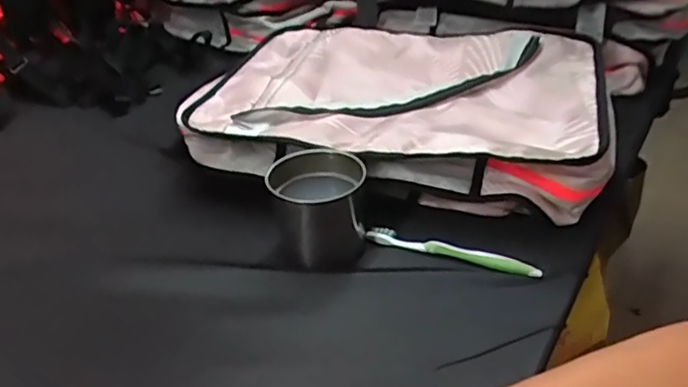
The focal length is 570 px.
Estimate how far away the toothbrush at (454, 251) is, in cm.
61.1
